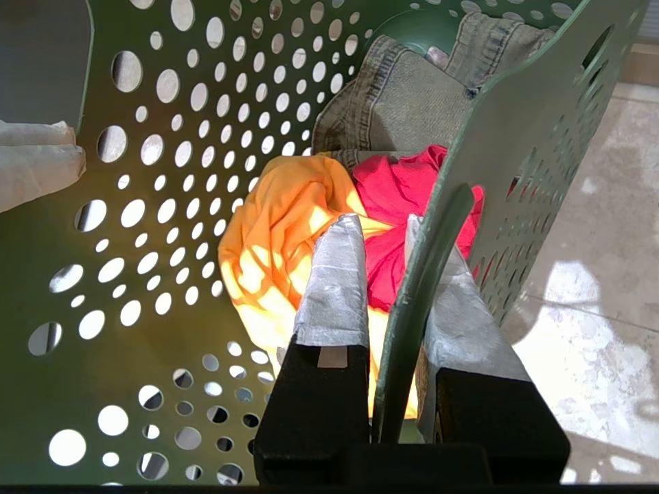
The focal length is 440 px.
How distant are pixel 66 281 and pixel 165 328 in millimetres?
76

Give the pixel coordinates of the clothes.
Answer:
(317, 219)

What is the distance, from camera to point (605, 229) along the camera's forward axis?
692mm

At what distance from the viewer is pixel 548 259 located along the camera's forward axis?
0.722 metres

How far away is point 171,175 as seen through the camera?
248 mm

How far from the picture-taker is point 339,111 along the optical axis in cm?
39.9

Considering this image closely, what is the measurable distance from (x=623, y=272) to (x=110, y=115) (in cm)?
75.1

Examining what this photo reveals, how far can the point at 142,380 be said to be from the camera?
0.837ft

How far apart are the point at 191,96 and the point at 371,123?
194 mm

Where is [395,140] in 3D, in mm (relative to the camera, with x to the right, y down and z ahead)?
(59, -95, 391)

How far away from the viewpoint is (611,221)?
0.690 meters

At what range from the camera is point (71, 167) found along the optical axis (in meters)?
0.181

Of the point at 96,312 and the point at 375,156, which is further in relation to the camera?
the point at 375,156

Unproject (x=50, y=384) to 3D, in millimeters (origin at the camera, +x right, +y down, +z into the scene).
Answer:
(-131, 65, 211)

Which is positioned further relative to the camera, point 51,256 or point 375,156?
point 375,156

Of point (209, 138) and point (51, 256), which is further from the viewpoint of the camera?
point (209, 138)

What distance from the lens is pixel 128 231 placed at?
23.4 cm

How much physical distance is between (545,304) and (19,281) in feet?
2.380
